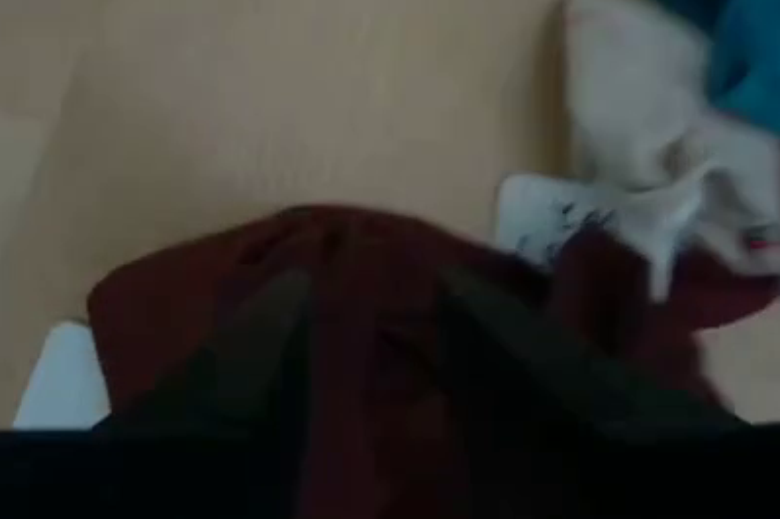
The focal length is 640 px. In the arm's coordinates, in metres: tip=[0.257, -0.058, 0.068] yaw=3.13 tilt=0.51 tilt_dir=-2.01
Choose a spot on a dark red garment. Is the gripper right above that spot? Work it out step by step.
Dark red garment: at (351, 267)
Where the gripper would land: (296, 279)
Gap right in the image: about 0.013 m
Gap up in the image: about 0.003 m
Image right, in the arm's axes = (cos(yaw), sin(yaw)) = (cos(3.13), sin(3.13)) = (-1.000, 0.012)
Image up, in the arm's axes = (-sin(yaw), cos(yaw)) = (-0.012, -1.000)
Move = gap right * image right + gap up * image up = 0.013 * (-1.000, 0.012) + 0.003 * (-0.012, -1.000) = (-0.013, -0.003) m
Target = tip + move = (0.257, -0.058) + (-0.013, -0.003) = (0.244, -0.061) m
Distance to move = sqrt((-0.013)^2 + (-0.003)^2) = 0.013 m
Lined up (within 0.02 m)? 0.013 < 0.02, so yes
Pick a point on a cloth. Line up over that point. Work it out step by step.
Cloth: at (373, 335)
Where the gripper would land: (296, 279)
Gap right in the image: about 0.020 m
Gap up in the image: about -0.015 m
Image right, in the arm's axes = (cos(yaw), sin(yaw)) = (cos(3.13), sin(3.13)) = (-1.000, 0.012)
Image up, in the arm's axes = (-sin(yaw), cos(yaw)) = (-0.012, -1.000)
Move = gap right * image right + gap up * image up = 0.020 * (-1.000, 0.012) + (-0.015) * (-0.012, -1.000) = (-0.020, 0.015) m
Target = tip + move = (0.257, -0.058) + (-0.020, 0.015) = (0.237, -0.043) m
Distance to move = sqrt((-0.020)^2 + 0.015^2) = 0.025 m
Already lined up (within 0.02 m)? 0.025 >= 0.02, so no
